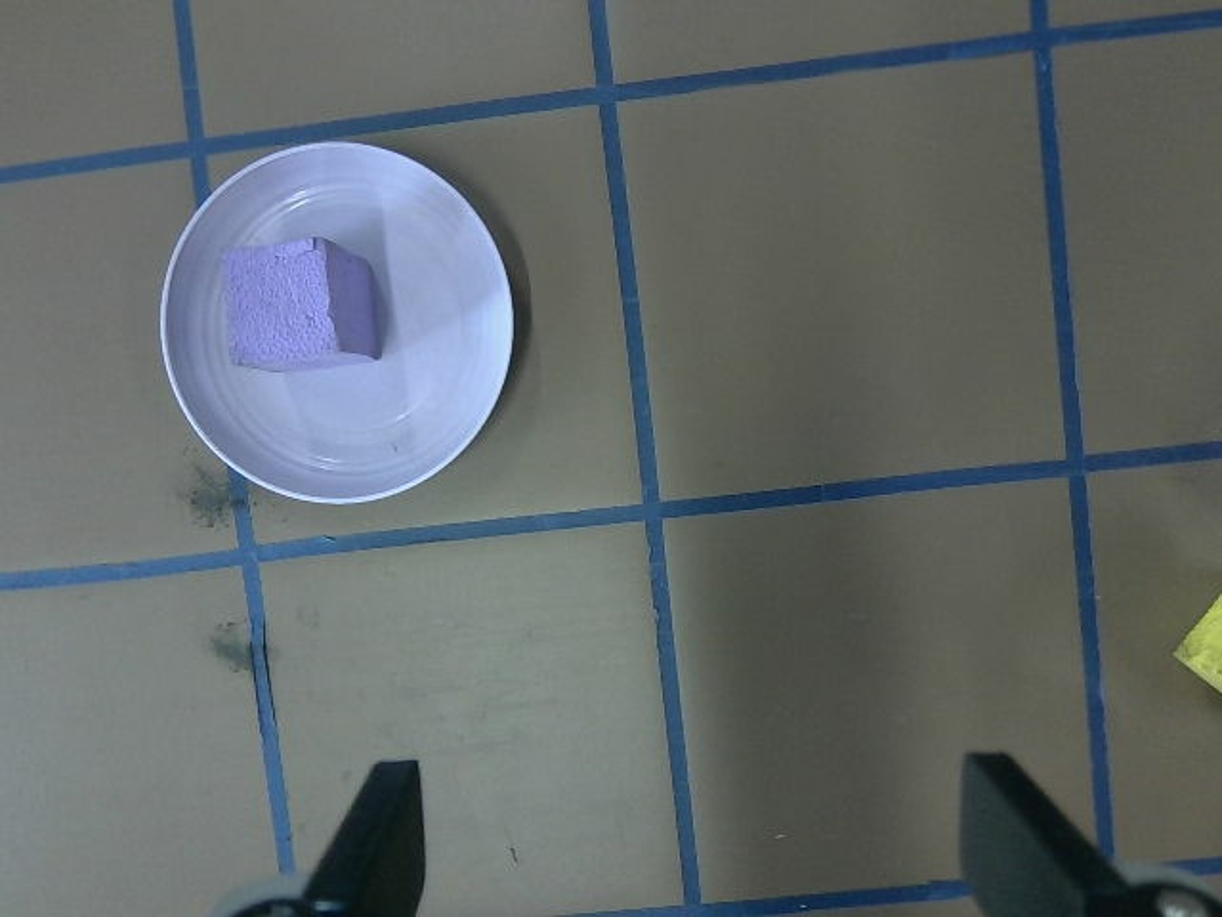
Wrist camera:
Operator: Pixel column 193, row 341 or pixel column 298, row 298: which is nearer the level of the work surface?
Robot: pixel column 193, row 341
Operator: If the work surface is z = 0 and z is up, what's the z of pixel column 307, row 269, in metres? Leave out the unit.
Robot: 0.067
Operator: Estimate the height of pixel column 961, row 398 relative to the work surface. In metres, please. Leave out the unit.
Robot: 0.000
